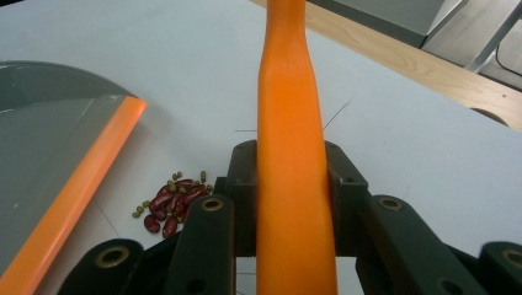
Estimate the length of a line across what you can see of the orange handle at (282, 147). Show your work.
True size ≈ 2.3 cm
Edges: (257, 147), (324, 147)
Apparent size = 324 - 257 = 67 px
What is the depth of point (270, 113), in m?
0.099
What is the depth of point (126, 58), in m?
0.295
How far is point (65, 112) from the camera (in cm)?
24.5
